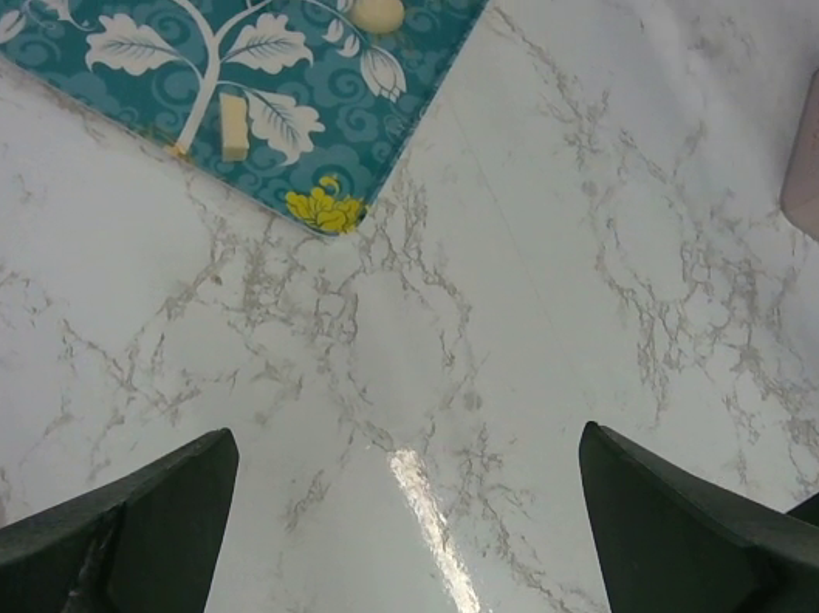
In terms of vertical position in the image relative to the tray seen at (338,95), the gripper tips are further down.
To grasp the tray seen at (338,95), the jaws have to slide left.
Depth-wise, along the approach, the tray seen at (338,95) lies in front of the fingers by 323 mm.
